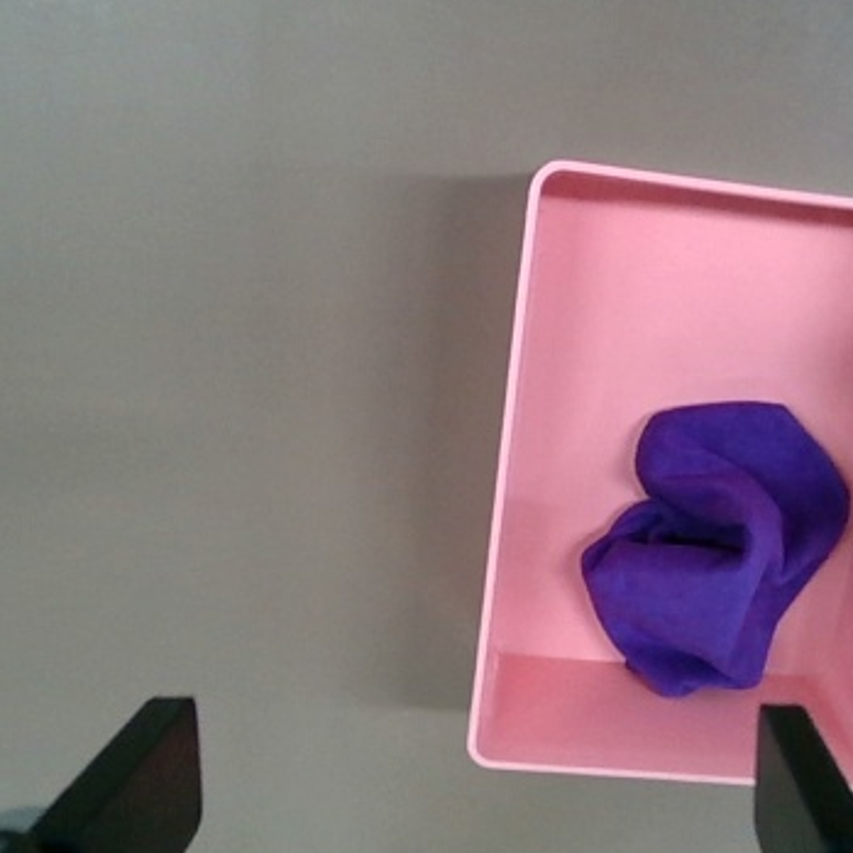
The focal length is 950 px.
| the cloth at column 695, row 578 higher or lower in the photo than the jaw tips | higher |
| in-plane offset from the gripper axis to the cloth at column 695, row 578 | right: 10cm, then down: 9cm |
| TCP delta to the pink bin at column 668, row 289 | right: 8cm, then up: 7cm, then forward: 39cm |
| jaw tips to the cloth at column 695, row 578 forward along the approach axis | 36cm |
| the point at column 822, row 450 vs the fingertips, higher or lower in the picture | higher |
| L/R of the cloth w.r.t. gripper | right |
